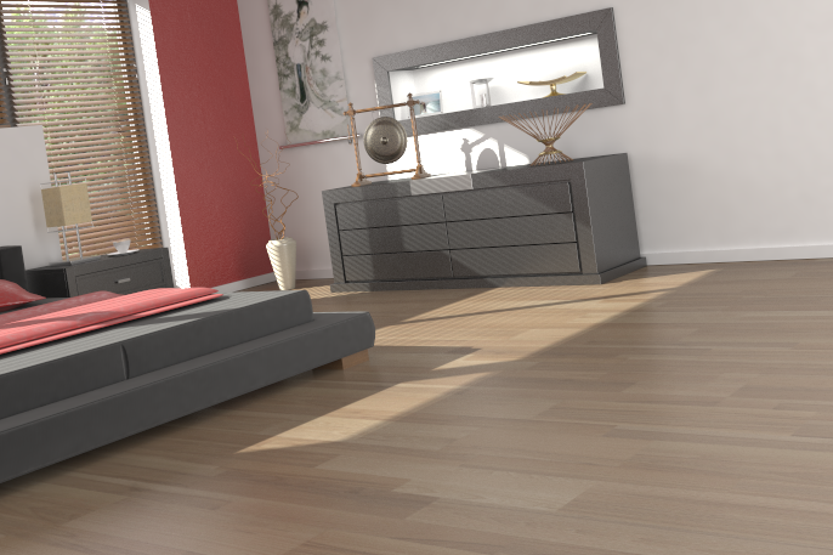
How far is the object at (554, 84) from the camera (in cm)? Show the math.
Endpoints: (518, 83), (586, 72)
Physical size ≈ 38.9 cm
Apparent size = √((586 − 518)² + (83 − 72)²) = 69 px
Focal length ≈ 1080 px
Distance from the camera = focal length × physical size ÷ apparent size = 1080 × 38.9 ÷ 69 = 608.9 cm
